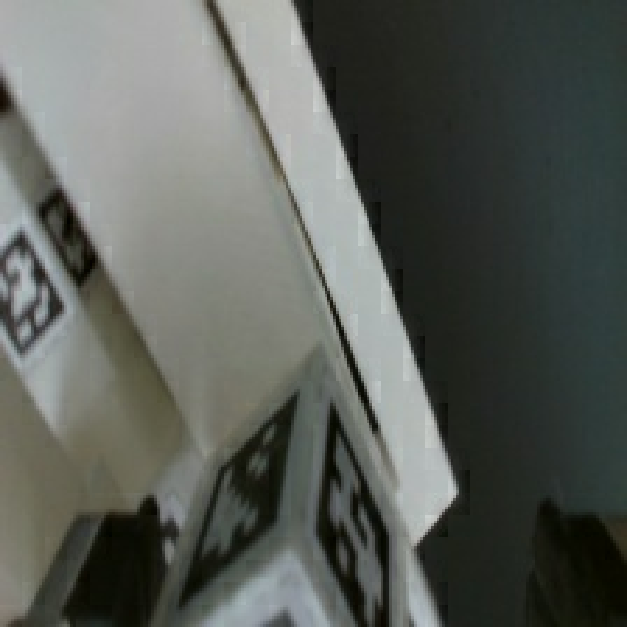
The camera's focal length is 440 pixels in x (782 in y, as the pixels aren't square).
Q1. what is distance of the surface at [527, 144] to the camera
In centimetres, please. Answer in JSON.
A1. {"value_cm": 20.1}

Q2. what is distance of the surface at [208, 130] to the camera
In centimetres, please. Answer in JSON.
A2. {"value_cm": 8.8}

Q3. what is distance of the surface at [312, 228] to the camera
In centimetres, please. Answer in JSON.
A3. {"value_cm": 16.1}

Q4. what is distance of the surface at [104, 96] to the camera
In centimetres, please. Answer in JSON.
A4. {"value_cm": 8.4}

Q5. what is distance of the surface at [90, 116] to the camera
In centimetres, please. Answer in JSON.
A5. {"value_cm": 8.4}

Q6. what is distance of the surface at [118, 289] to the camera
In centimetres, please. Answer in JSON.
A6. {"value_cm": 9.2}

